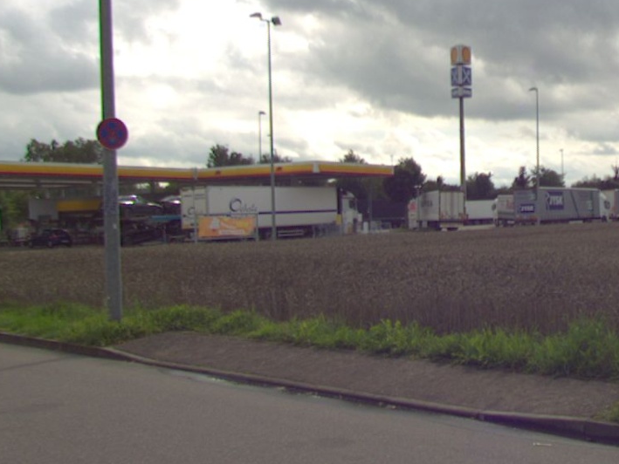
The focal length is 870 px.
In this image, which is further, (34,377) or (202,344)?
(202,344)

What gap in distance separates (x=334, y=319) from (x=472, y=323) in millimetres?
2424

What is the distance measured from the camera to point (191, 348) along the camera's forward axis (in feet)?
35.5

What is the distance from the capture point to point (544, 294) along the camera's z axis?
336 inches

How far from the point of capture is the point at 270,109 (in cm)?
4841

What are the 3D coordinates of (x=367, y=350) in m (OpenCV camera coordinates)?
(0.63, 1.23, 9.34)

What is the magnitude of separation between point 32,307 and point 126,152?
435 centimetres

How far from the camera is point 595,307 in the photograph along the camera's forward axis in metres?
8.26

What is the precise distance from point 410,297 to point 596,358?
9.15 feet

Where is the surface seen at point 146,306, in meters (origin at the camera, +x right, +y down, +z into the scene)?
(-2.18, 1.00, 12.66)

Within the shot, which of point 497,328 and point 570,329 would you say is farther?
point 497,328

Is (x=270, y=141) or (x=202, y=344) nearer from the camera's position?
(x=202, y=344)

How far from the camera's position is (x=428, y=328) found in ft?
30.8

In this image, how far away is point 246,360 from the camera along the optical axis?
980 centimetres

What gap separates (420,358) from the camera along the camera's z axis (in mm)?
8645

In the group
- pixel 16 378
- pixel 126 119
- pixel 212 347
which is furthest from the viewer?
pixel 126 119

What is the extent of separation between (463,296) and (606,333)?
2.02 meters

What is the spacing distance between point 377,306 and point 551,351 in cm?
286

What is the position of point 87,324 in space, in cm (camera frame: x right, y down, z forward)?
(-285, 118, 1225)

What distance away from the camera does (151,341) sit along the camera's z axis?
11.5m

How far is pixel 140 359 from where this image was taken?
420 inches

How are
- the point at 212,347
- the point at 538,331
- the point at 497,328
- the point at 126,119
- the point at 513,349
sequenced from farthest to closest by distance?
the point at 126,119, the point at 212,347, the point at 497,328, the point at 538,331, the point at 513,349

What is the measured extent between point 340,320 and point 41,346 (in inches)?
176
